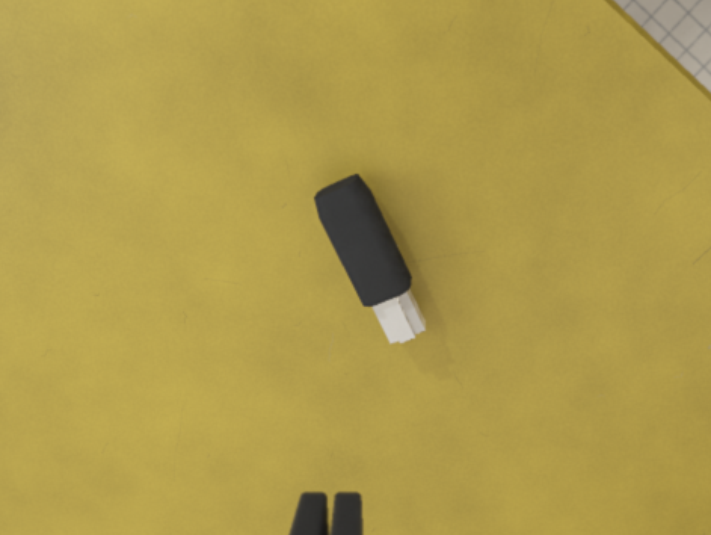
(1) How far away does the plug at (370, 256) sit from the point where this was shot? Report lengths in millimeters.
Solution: 193 mm
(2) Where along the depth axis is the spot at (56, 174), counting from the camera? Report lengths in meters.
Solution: 0.209 m
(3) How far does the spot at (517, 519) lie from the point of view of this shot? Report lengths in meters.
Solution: 0.239 m
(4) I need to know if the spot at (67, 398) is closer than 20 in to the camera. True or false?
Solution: True
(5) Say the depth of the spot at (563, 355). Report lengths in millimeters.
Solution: 214 mm
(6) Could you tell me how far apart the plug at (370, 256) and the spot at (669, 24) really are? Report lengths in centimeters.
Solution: 82.5 cm
